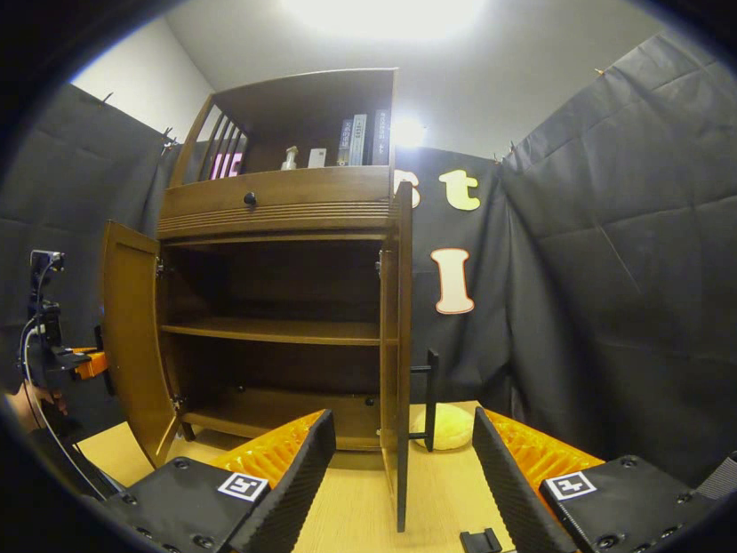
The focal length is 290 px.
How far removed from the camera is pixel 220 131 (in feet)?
2.479

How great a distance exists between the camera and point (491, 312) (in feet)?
3.953

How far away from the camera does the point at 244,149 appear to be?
2.975 ft

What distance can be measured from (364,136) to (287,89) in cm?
32.9

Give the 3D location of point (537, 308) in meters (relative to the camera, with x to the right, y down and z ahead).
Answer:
(0.648, 0.133, 0.948)

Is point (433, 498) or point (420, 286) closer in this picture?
point (433, 498)

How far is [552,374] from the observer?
2.634 ft

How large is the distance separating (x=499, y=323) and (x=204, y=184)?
1.270m

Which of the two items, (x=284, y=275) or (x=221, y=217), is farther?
(x=284, y=275)

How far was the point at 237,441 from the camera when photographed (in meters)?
0.623

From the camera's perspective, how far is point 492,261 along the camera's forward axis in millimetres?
1245

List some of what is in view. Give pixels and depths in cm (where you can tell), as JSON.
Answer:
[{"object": "yellow ball", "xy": [452, 425], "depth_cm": 61.9}, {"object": "shoe cabinet", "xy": [278, 208], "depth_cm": 54.3}, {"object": "table", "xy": [359, 509]}]

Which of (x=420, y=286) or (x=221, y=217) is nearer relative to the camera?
(x=221, y=217)

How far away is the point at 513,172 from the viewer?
3.908ft

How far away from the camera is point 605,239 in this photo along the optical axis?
58.2 centimetres

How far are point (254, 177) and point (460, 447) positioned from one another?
92.3 centimetres

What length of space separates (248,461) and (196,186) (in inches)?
27.10

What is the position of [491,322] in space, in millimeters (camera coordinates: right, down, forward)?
(560, 236, 1197)
